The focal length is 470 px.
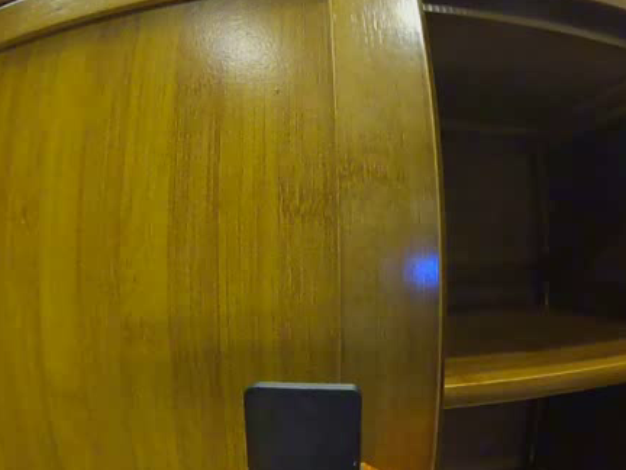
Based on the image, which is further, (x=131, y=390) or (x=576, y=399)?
(x=576, y=399)

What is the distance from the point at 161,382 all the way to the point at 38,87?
166mm

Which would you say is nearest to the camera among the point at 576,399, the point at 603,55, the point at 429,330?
the point at 429,330

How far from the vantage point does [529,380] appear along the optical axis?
20.7 cm

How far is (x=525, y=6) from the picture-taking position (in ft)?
0.74

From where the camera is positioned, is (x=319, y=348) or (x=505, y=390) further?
(x=505, y=390)

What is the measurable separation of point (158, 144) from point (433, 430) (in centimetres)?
16.3

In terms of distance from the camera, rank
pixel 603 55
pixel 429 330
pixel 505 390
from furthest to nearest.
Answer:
1. pixel 603 55
2. pixel 505 390
3. pixel 429 330

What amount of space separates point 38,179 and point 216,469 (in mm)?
164

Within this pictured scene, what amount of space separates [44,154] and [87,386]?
12.1 centimetres

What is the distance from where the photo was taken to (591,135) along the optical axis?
0.45m

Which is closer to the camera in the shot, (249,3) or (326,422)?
(326,422)

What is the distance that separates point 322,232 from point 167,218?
62 millimetres

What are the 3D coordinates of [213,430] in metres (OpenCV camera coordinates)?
(-0.039, 0.088, 0.167)

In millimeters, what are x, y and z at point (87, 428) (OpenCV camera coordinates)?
(-101, 98, 174)

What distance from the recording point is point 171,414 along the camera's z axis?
171mm

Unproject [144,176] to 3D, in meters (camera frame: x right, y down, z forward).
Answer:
(-0.068, -0.028, 0.178)

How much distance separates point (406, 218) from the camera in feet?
0.52

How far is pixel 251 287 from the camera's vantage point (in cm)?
16.9

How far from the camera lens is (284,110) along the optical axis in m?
0.17

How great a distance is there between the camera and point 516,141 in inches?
21.71

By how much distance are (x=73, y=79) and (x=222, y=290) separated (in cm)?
13.1

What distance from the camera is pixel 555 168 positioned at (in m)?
0.54
